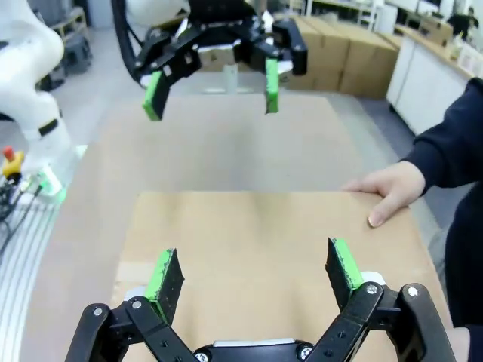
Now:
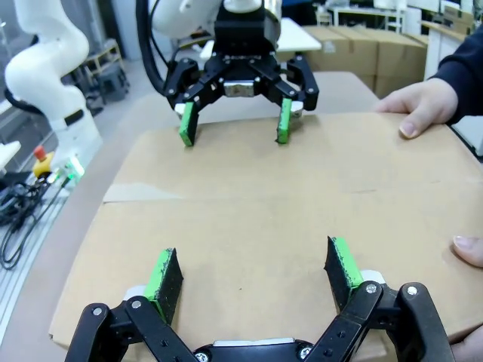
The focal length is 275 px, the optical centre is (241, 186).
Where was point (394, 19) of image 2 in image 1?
[368, 14]
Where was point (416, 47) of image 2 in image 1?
[387, 50]
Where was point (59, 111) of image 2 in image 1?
[34, 122]
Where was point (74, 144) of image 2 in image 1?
[47, 153]
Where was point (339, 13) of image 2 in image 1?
[313, 2]
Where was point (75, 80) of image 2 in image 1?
hidden
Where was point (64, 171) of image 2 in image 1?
[36, 178]
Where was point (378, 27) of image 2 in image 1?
[350, 19]
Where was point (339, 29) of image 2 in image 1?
[312, 21]
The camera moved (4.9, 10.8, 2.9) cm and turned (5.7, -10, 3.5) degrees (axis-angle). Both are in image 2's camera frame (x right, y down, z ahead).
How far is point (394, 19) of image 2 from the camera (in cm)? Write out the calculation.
In image 1: (368, 14)
Lens distortion: too large to triangulate
Estimated depth ≈ 379.7 cm
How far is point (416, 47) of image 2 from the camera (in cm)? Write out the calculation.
In image 1: (387, 50)
Lens distortion: too large to triangulate
Estimated depth ≈ 208.2 cm
